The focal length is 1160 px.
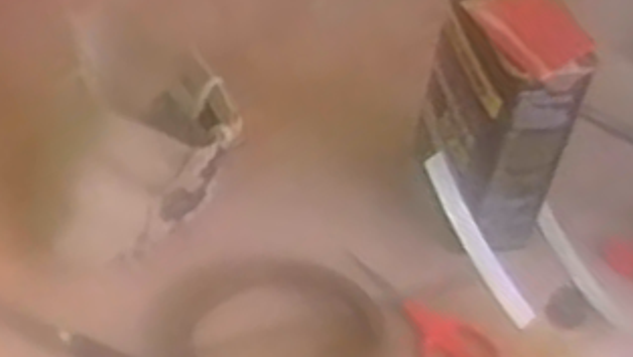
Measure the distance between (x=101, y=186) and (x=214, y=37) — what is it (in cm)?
39.1

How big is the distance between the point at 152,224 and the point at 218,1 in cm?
38.4

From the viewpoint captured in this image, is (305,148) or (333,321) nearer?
(333,321)

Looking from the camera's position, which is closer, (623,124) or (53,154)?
(53,154)

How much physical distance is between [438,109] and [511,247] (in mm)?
149

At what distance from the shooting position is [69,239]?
1055 mm

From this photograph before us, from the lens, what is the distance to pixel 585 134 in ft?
4.15

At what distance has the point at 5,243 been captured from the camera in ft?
3.48

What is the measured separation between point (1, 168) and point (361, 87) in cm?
46.8

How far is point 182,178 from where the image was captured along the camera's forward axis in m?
1.06

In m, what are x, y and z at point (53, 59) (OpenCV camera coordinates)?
(-0.253, -0.115, 1.101)

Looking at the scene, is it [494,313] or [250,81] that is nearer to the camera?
[494,313]

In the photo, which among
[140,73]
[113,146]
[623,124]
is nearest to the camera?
[113,146]

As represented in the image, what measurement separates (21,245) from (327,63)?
0.47m

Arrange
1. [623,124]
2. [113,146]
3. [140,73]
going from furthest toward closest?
[623,124] > [140,73] > [113,146]

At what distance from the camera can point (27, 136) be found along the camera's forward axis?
3.498 feet

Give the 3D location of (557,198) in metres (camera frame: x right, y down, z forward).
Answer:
(0.242, 0.020, 1.190)

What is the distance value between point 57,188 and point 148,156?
3.60 inches

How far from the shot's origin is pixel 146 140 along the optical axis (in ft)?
3.40

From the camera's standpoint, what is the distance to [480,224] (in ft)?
3.62

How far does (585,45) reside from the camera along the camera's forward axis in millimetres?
1008

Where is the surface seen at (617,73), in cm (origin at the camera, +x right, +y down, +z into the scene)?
(33.4, -11.7, 131.3)

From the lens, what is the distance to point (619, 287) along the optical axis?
1.14m
